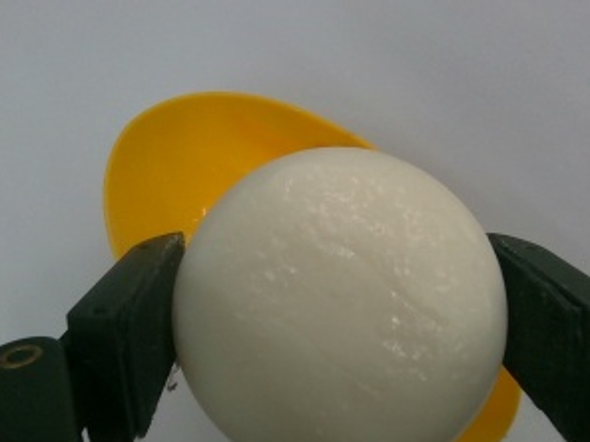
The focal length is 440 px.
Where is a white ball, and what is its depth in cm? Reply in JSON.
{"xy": [341, 315], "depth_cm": 7.4}
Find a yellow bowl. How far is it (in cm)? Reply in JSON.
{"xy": [198, 142], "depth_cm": 13.8}
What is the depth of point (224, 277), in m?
0.078
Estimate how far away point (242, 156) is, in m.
0.144
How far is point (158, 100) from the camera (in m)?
0.192
